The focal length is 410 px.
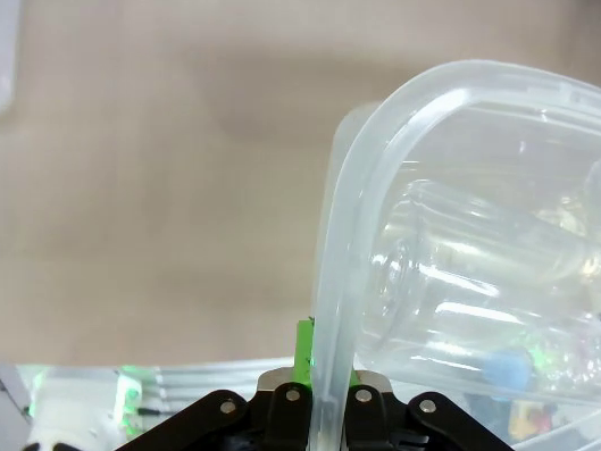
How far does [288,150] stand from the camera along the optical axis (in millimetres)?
336

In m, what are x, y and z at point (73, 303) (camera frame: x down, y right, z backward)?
(0.074, -0.223, -0.356)

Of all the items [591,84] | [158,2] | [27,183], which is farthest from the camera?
[591,84]

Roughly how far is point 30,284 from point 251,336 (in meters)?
0.23

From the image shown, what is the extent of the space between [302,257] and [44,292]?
0.26 meters

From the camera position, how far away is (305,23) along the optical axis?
29.6 cm

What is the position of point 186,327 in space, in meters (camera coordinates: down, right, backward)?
(0.100, -0.113, -0.389)

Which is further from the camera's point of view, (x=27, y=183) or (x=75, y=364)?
(x=75, y=364)

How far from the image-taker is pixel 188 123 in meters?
0.31

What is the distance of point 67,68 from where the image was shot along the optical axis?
10.81 inches

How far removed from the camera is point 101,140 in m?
0.30

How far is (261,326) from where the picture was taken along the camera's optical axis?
403mm

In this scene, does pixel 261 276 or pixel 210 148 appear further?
pixel 261 276

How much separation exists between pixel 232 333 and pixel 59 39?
31.6 centimetres

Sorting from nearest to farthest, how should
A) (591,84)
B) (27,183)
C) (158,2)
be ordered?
(158,2) → (27,183) → (591,84)

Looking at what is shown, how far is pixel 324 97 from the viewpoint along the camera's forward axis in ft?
1.06

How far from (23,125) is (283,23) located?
0.23 meters

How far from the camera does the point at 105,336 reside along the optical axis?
0.38 meters

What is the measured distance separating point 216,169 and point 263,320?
0.524ft

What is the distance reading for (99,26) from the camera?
0.27 meters

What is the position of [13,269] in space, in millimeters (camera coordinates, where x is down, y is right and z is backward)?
(39, -279, -330)

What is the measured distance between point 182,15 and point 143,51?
4.1cm

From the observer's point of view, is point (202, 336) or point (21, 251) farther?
point (202, 336)
